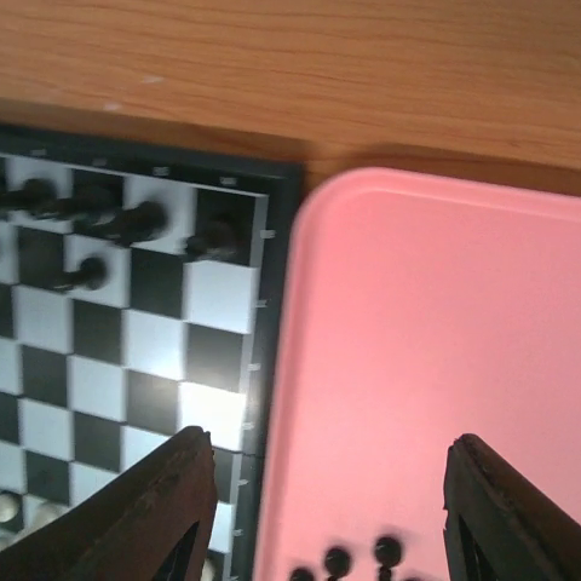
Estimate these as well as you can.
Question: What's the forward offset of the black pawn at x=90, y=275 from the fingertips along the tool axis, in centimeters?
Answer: ~12.7 cm

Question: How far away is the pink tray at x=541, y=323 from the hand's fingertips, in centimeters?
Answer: ~14.3 cm

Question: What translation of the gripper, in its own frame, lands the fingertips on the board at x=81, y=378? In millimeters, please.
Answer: 132 mm to the left; 76 mm down; 127 mm forward

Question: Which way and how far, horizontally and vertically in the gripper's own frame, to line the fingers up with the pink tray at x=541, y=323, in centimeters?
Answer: 8.9 cm to the right; 3.0 cm down

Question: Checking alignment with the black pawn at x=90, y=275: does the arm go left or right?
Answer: left

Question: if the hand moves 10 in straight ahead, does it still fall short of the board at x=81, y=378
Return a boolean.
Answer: false

